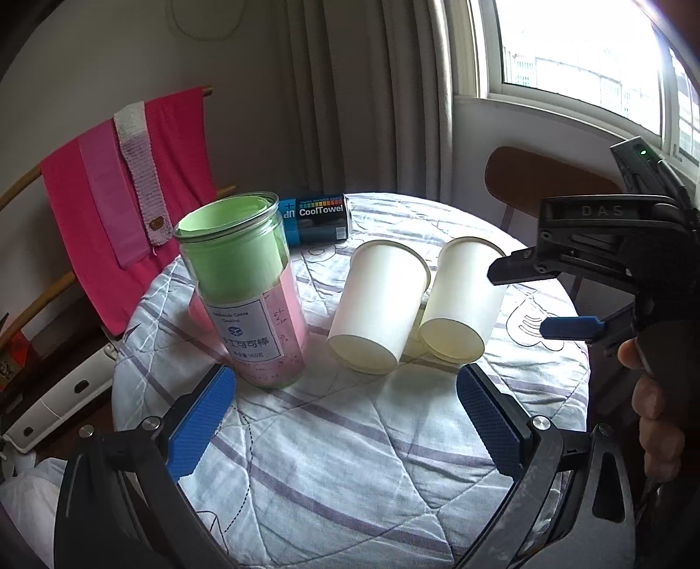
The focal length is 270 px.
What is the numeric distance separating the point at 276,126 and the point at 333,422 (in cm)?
148.5

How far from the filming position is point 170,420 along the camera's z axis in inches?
2.61

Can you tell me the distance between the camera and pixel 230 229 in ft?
0.401

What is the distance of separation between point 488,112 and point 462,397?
34.37 inches

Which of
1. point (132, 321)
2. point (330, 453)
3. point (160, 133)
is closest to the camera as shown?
point (330, 453)

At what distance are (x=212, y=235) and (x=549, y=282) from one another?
33.7 centimetres

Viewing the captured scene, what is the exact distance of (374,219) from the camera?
0.402 m

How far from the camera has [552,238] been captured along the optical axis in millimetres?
94

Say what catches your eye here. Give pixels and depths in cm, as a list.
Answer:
- round table (350,482): 13.2 cm
- blue can (315,219): 32.7 cm
- tall jar (245,289): 14.2 cm

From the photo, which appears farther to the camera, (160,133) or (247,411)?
(160,133)

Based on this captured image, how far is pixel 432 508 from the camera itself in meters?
0.111

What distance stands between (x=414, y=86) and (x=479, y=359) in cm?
82.8

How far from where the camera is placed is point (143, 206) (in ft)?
2.467

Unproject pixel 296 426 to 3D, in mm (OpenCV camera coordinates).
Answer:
(-32, 95, 166)

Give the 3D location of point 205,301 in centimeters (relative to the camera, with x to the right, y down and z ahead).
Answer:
(-8.4, 0.8, 14.9)

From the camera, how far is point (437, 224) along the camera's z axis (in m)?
0.373

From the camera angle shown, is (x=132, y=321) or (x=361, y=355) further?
(x=132, y=321)

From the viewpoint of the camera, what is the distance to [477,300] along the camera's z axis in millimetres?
173
